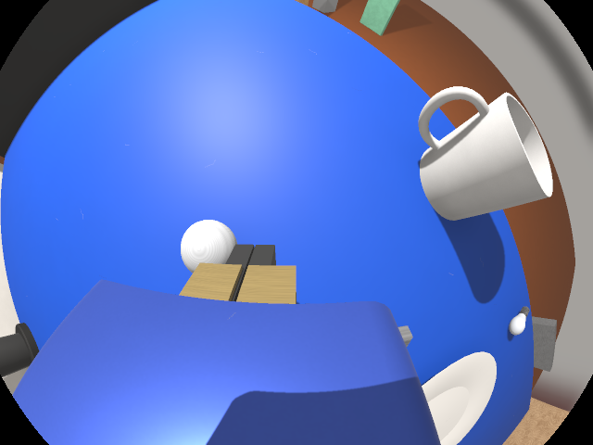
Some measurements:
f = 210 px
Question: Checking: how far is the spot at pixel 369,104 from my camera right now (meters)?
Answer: ~0.184 meters

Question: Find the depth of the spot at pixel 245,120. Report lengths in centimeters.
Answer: ~16.7 centimeters

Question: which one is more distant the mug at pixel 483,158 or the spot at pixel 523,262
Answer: the spot at pixel 523,262

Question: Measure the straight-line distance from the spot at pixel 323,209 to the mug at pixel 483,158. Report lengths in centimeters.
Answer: ~13.2 centimeters

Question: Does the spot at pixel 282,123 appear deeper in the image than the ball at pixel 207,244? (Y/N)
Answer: Y

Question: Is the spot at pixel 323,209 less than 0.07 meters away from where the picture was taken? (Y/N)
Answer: N

